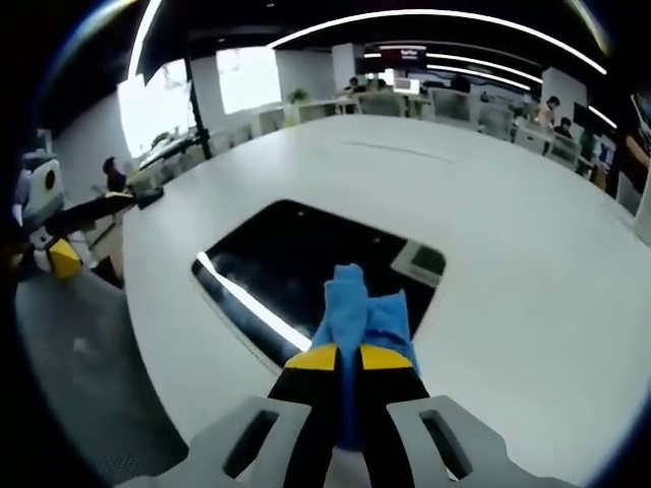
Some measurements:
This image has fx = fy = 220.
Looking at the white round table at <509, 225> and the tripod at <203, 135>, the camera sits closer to the white round table.
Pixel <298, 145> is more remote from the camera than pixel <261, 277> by 368 mm.
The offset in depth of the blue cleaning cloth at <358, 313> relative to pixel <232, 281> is -65 mm.
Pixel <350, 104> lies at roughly 3443 mm from the camera.
